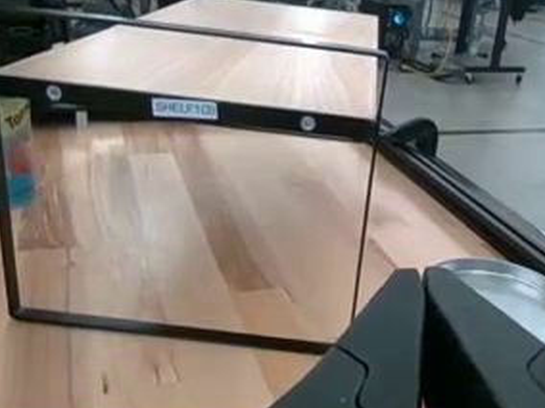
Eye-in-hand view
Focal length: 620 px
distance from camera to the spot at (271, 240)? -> Close to 19.7 inches.
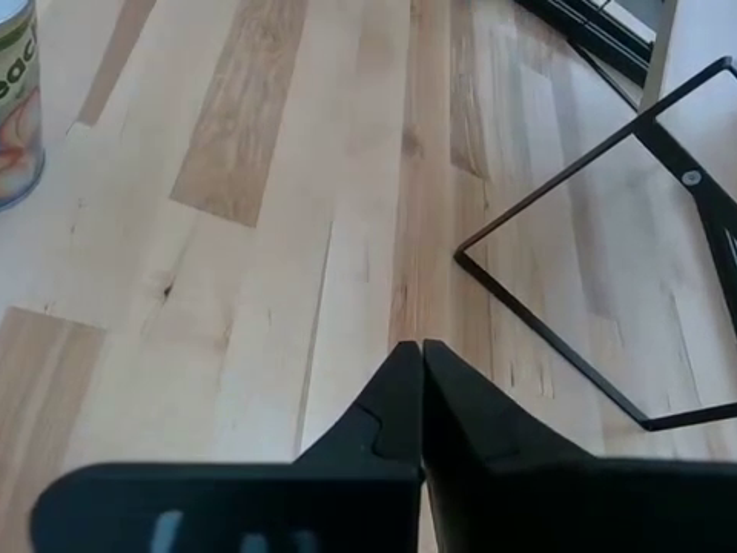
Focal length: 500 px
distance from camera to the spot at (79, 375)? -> Close to 8.0 inches.
